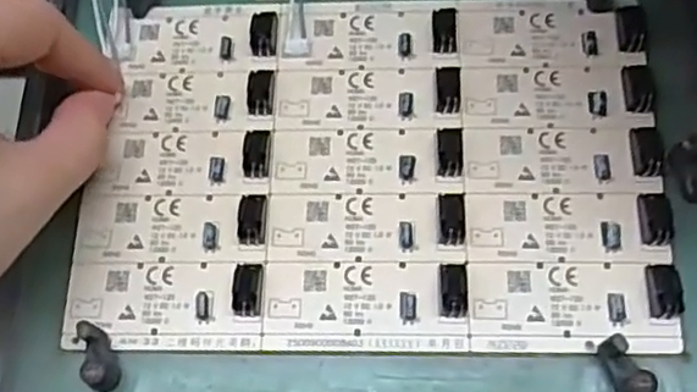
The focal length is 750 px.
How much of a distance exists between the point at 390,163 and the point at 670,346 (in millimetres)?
106

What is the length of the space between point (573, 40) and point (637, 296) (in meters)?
0.094

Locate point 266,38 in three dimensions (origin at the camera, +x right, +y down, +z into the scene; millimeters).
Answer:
(-29, -56, 271)

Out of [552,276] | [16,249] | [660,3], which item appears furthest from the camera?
[660,3]

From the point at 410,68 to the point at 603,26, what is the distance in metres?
0.071

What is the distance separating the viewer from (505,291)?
0.775 ft

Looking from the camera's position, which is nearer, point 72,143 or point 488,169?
point 72,143

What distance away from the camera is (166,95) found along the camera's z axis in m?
0.270

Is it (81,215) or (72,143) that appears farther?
(81,215)

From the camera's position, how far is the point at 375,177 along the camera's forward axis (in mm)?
254

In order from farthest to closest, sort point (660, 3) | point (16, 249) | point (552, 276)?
point (660, 3) → point (552, 276) → point (16, 249)

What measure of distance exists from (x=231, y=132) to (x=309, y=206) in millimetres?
40

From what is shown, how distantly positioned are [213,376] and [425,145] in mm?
103

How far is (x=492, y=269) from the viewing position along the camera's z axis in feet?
0.784

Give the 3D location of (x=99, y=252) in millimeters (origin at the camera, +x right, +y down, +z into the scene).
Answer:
(-83, 19, 249)

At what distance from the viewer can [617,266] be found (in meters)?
0.237

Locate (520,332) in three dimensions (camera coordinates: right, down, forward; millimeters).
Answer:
(54, 43, 231)

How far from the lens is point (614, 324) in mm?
230

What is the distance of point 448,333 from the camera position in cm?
23.1

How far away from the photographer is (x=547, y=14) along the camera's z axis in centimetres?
27.6

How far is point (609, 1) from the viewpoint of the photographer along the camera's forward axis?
27.3 cm

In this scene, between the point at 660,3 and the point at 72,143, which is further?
the point at 660,3
